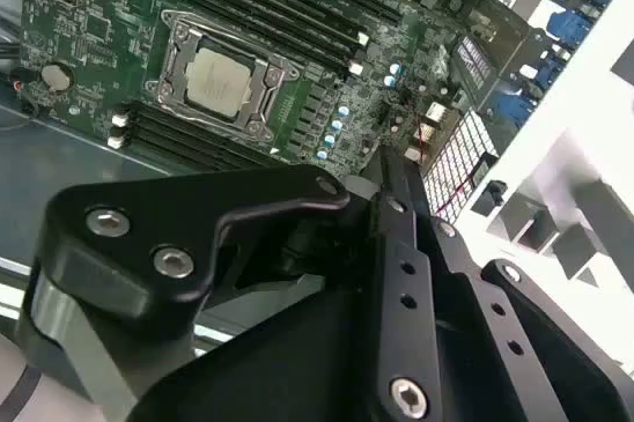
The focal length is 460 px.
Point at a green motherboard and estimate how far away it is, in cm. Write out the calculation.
Position in the image: (196, 45)
Endpoints: (22, 49), (451, 49)
Apparent span = 451 − 22 = 429 px
True span ≈ 31.3 cm
Depth = focal length × true span ÷ apparent span = 460 × 31.3 ÷ 429 = 33.6 cm
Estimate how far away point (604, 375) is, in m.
0.093
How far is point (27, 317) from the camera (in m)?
0.081
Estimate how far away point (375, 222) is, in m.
0.114
